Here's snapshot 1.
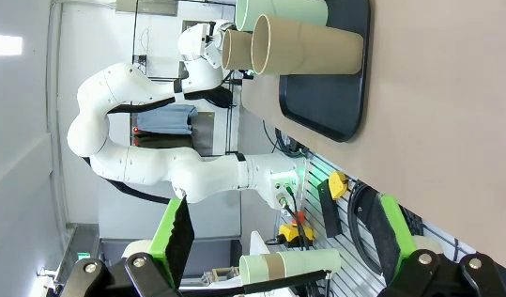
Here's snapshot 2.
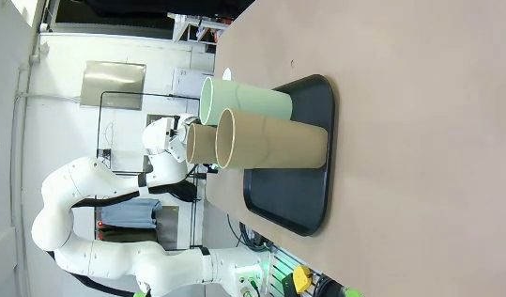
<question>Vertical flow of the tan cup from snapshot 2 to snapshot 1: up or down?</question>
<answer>up</answer>
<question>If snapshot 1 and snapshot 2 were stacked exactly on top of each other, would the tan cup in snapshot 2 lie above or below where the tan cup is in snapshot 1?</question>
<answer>below</answer>
